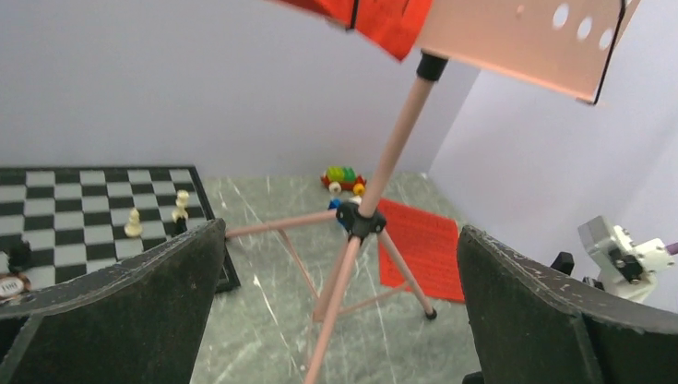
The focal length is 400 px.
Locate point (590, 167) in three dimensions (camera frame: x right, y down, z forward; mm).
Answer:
(528, -51, 806)

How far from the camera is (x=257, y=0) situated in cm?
68.1

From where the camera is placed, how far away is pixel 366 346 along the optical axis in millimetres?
625

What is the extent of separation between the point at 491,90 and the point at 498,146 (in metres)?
0.147

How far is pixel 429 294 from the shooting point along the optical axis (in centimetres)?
76.4

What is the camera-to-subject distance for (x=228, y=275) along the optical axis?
2.063ft

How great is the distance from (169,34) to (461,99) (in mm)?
735

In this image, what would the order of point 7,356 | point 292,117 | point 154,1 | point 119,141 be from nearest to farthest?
1. point 7,356
2. point 154,1
3. point 119,141
4. point 292,117

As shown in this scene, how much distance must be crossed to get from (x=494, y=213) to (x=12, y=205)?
970mm

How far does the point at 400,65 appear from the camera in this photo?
35.41 inches

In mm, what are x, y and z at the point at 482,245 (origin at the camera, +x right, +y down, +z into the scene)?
(44, 16, 119)

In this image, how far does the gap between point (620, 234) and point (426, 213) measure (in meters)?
0.704

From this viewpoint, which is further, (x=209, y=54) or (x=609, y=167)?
(x=609, y=167)

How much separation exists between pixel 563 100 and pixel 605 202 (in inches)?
9.39

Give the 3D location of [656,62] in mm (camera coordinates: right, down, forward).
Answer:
(589, -240, 700)

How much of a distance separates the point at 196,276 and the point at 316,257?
24.99 inches

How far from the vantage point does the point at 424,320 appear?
0.706 meters

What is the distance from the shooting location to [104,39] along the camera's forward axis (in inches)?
24.32

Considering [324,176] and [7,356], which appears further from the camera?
[324,176]

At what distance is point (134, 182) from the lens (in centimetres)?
72.4

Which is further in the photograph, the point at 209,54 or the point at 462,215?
the point at 462,215

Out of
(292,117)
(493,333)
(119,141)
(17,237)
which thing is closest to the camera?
(493,333)

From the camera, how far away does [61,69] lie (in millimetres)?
618
